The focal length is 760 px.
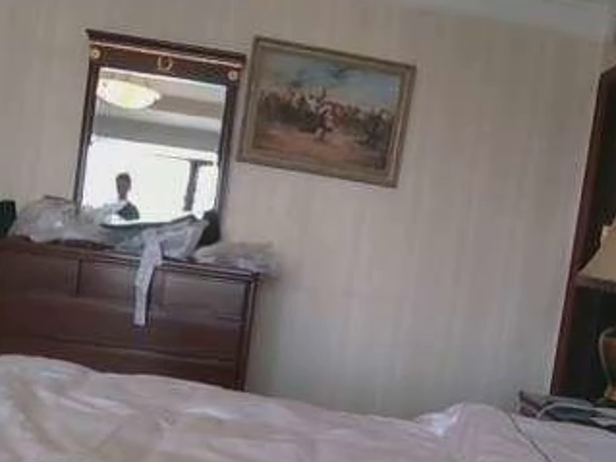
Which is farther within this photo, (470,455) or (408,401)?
(408,401)

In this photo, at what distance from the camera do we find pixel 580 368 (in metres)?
3.745

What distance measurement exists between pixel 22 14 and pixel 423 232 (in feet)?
7.302

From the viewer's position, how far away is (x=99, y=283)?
3.350m

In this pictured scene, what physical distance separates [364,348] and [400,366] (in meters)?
0.214

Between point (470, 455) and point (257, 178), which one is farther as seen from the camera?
point (257, 178)

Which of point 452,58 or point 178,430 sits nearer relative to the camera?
point 178,430

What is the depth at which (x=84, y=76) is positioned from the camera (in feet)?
12.715

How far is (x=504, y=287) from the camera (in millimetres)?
3896

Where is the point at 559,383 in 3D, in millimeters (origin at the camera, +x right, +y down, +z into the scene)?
(1302, 789, 3776)

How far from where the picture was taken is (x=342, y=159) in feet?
12.766

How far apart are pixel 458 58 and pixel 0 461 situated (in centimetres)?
331.9

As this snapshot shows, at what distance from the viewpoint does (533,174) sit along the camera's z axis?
392.1cm

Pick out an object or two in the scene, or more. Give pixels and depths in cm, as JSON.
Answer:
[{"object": "bed", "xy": [373, 455], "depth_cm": 142.1}]

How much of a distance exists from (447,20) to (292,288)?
1573 millimetres

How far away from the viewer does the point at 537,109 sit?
3.933m

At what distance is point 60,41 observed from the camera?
388.0 centimetres

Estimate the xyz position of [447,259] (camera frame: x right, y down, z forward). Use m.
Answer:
(0.723, 0.154, 3.895)
